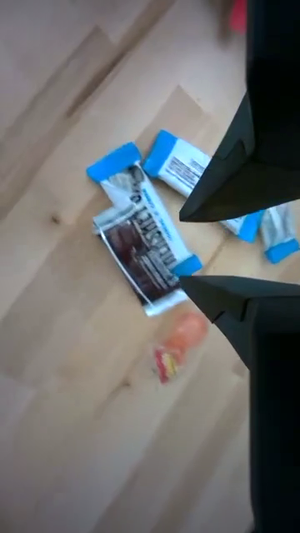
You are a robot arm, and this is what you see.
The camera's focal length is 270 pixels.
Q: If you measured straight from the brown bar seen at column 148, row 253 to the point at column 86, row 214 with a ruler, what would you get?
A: 1.8 inches
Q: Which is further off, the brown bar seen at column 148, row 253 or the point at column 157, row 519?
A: the point at column 157, row 519
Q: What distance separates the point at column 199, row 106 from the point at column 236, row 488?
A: 11.9 inches
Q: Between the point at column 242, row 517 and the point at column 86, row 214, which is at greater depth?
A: the point at column 242, row 517
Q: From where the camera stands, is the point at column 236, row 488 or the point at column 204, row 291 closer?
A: the point at column 204, row 291
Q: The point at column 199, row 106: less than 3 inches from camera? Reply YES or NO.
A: NO
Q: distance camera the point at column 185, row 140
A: 7.1 inches
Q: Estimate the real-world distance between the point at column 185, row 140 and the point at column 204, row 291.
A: 5.4 inches
